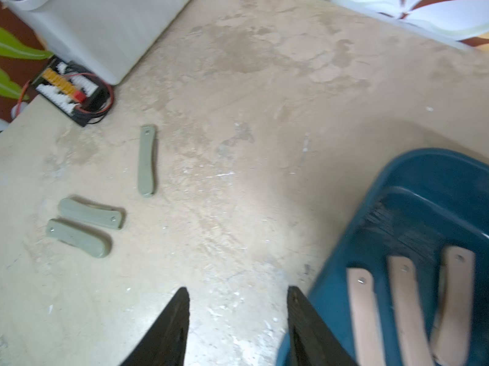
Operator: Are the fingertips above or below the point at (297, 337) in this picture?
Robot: Above.
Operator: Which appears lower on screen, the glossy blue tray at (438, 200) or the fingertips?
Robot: The fingertips.
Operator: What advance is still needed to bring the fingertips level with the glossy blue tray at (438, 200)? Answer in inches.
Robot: Roughly 4.7 inches.
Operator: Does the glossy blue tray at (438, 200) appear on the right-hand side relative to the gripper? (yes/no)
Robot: Yes.
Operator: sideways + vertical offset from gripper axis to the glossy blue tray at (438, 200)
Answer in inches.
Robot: Right: 8.0 inches, down: 0.8 inches.
